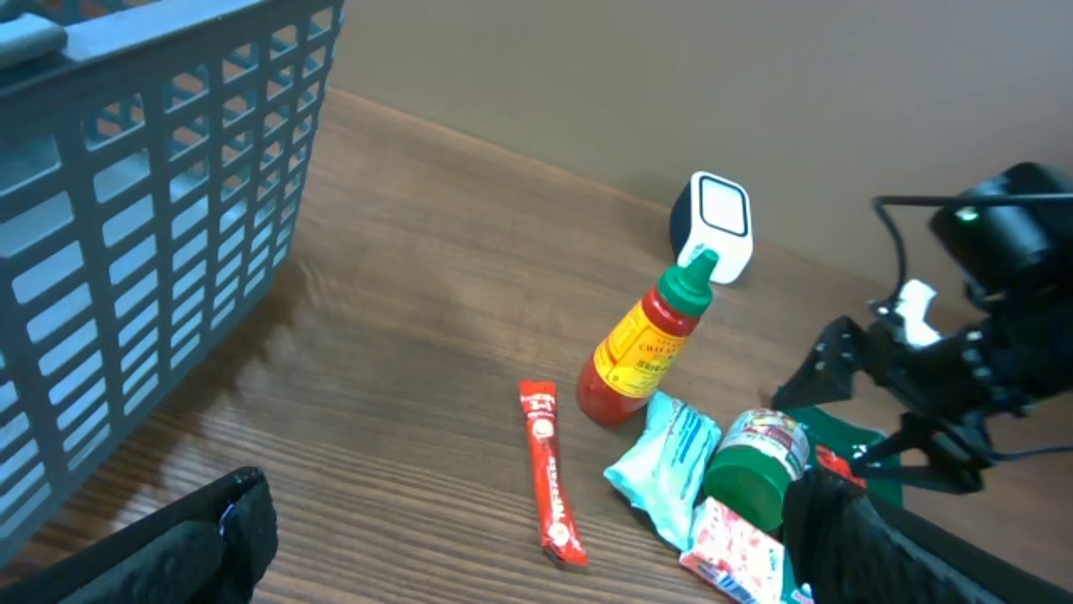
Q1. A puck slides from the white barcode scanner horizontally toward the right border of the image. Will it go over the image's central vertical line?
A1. no

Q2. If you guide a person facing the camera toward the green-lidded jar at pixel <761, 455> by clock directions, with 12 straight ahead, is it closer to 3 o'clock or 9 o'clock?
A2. 9 o'clock

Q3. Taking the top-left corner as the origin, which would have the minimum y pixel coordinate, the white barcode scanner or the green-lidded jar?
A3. the white barcode scanner

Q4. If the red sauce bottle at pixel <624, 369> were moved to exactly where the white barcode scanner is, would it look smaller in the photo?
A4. yes

